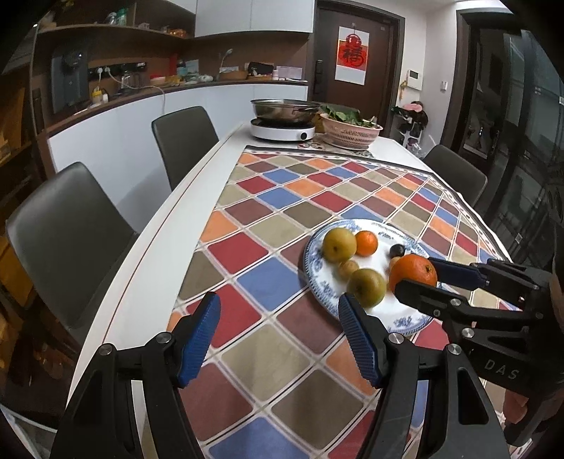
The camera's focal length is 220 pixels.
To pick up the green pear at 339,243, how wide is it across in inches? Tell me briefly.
1.8 in wide.
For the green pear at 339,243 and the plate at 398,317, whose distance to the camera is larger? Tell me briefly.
My answer is the green pear.
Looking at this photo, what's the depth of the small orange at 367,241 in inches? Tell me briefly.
11.8 in.
